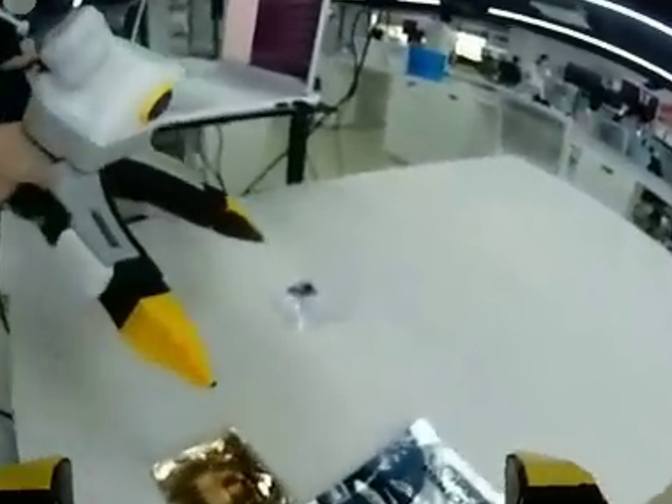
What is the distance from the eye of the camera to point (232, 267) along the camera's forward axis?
361mm

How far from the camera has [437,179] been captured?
0.665m

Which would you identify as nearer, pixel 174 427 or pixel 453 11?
pixel 174 427

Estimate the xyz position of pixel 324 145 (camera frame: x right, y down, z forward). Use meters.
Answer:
(-0.083, -0.901, 3.097)

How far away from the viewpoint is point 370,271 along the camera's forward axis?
0.388 meters

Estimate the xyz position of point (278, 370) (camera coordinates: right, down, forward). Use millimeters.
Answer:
(-41, 87, 263)

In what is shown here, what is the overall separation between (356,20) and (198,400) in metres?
5.041

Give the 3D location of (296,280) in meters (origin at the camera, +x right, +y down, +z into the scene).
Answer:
(-0.038, 0.027, 0.358)

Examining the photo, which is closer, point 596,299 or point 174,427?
point 174,427

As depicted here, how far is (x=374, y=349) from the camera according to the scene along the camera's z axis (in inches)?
11.62

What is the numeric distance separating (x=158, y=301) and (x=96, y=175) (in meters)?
0.081

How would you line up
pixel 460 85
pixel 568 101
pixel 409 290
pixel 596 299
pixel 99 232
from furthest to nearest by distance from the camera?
1. pixel 568 101
2. pixel 460 85
3. pixel 596 299
4. pixel 409 290
5. pixel 99 232

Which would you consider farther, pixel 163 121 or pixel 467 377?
pixel 163 121

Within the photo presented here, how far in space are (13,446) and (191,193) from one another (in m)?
0.226

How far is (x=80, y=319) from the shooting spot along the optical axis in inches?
10.62

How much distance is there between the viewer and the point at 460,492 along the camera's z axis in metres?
0.194

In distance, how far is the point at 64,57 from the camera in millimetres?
125

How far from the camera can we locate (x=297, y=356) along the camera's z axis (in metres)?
0.278

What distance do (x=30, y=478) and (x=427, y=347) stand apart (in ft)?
0.956

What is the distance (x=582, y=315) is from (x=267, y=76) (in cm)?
54.0

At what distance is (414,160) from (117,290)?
9.094ft

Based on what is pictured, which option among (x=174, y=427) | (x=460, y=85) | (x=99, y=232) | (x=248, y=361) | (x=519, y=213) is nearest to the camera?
(x=99, y=232)

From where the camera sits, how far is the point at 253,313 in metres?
0.310
